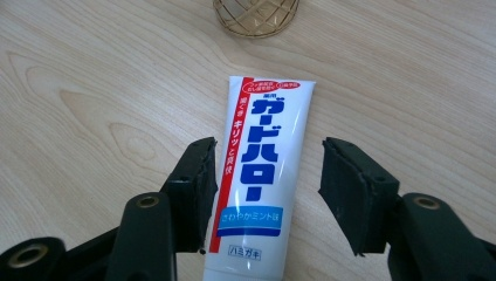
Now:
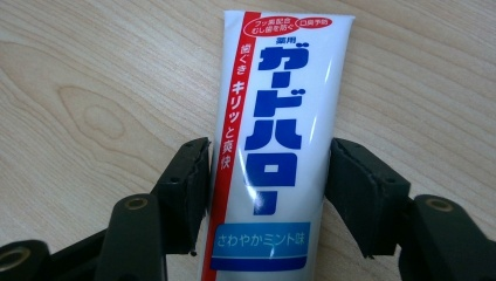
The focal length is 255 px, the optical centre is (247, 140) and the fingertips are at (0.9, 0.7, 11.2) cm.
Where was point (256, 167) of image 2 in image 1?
[248, 172]
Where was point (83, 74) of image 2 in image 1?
[128, 115]
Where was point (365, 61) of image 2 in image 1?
[325, 110]
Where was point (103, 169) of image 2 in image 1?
[137, 181]
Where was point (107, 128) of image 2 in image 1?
[142, 152]
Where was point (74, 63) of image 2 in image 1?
[122, 108]
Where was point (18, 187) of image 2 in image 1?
[73, 194]
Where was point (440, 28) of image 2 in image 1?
[374, 90]
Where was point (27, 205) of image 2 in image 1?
[79, 207]
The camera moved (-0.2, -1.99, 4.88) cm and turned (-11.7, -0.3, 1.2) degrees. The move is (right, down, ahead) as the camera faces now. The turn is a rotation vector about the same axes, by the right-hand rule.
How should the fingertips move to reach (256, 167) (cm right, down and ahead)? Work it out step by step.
Same point in image 1: (248, 172)
Lens distortion: small
With the camera's turn undone = (248, 172) rotated by (11.7, 0.3, -1.2) degrees = (249, 120)
Shift in y = 120 - 167 = -47 px
Pixels from centre = 120 - 140 = -20 px
Depth = (focal length * move down - pixels from centre * move ahead) / shift = (255 * (-1.99) - (-20) * 4.88) / (-47) = (-507.45 - (-97.6)) / (-47) = -409.85 / (-47) = 8.7 cm
Right of the camera = (x - centre x) * depth / focal length = (256 - 247) * 8.7 / 255 = 0.3 cm
Down from the camera = (y - centre y) * depth / focal length = (167 - 140) * 8.7 / 255 = 0.9 cm
From the fingertips = (right, down, depth) - fingertips = (0.3, 0.9, 8.7) - (0.9, 0.7, 11.2) = (-0.6, 0.2, -2.5) cm
Is that point where the fingertips would close? yes
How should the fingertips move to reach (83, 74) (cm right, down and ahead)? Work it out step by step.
Same point in image 1: (128, 115)
Lens distortion: small
With the camera's turn undone = (128, 115) rotated by (11.7, 0.3, -1.2) degrees = (124, 63)
Shift in x = 124 - 83 = 41 px
Pixels from centre = 124 - 247 = -123 px
Depth = (focal length * move right - pixels from centre * move ahead) / shift = (255 * (-0.2) - (-123) * 4.88) / 41 = (-51 - (-600.24)) / 41 = 549.24 / 41 = 13.4 cm
Right of the camera = (x - centre x) * depth / focal length = (83 - 247) * 13.4 / 255 = -8.6 cm
Down from the camera = (y - centre y) * depth / focal length = (74 - 140) * 13.4 / 255 = -3.5 cm
From the fingertips = (right, down, depth) - fingertips = (-8.6, -3.5, 13.4) - (0.9, 0.7, 11.2) = (-9.5, -4.2, 2.2) cm
Is that point where the fingertips would close? no
